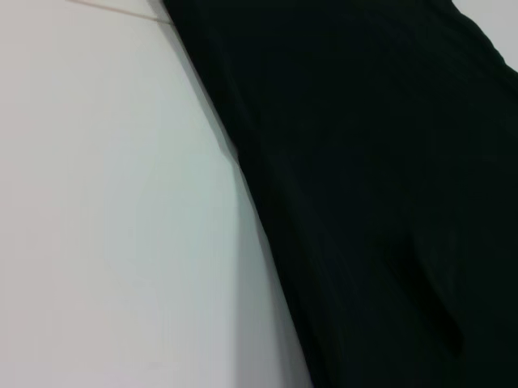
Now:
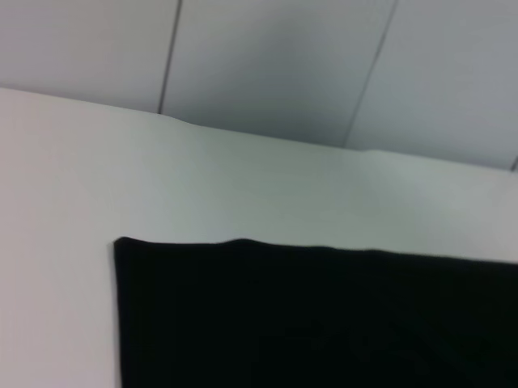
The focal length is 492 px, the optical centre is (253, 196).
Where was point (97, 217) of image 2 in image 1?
out of view
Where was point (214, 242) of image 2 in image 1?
out of view
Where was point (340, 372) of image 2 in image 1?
[331, 36]
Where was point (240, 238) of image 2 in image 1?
out of view
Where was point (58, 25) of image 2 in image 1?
out of view
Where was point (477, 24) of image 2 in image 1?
out of view
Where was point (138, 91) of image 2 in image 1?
out of view
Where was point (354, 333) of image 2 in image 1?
[341, 19]
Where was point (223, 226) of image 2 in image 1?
out of view
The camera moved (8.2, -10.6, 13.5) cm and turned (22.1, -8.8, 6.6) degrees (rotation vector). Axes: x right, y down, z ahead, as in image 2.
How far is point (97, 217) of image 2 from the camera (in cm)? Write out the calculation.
Match in image 1: out of view, so can't triangulate
Estimated depth ≈ 46.7 cm
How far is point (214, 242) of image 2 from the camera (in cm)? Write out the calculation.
Match in image 1: out of view, so can't triangulate
Estimated depth ≈ 47.7 cm
